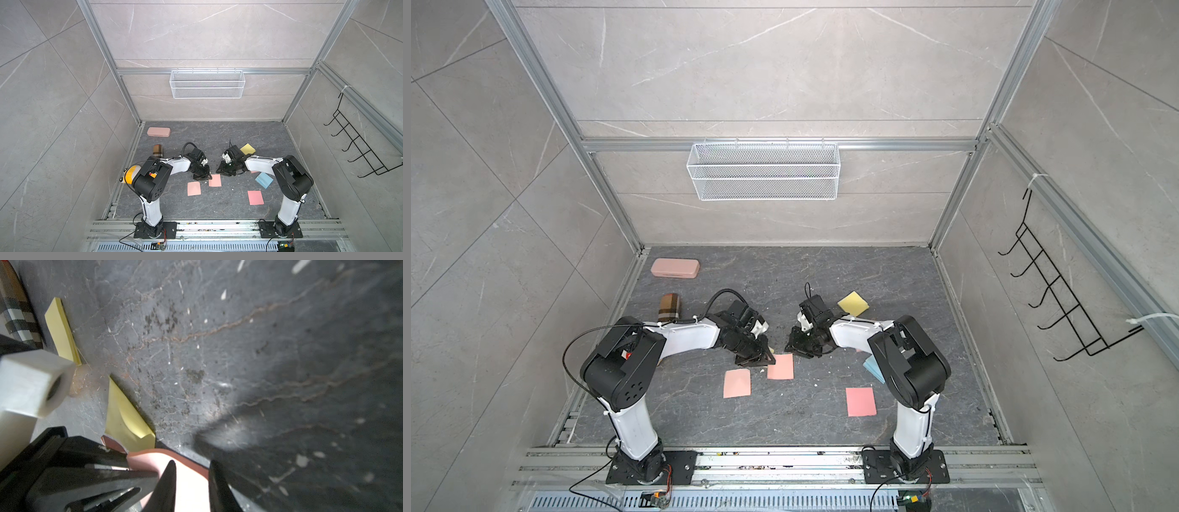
Tell me how much farther the gripper must advance to line up with the curled yellow page at <128, 421>.
0.051 metres

Say whether the curled yellow page at <128, 421> is left of the gripper.
Yes

